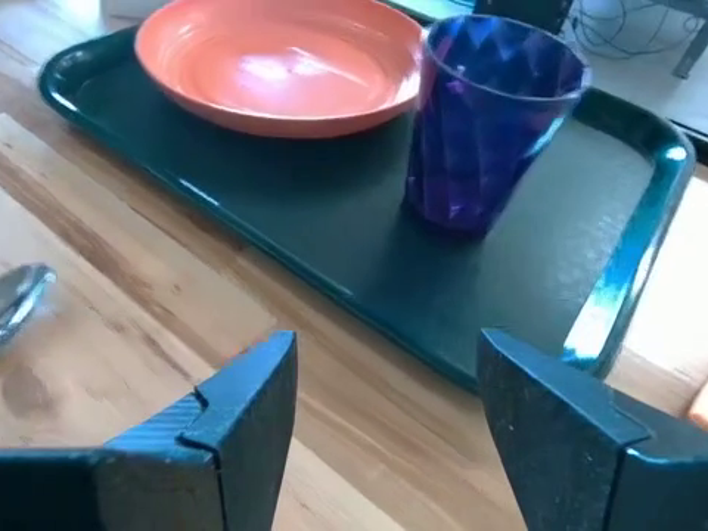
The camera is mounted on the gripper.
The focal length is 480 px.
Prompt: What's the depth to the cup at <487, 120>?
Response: 25.2 cm

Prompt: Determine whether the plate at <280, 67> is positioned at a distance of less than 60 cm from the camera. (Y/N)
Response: Y

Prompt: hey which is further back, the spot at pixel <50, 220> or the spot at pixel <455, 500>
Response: The spot at pixel <50, 220>

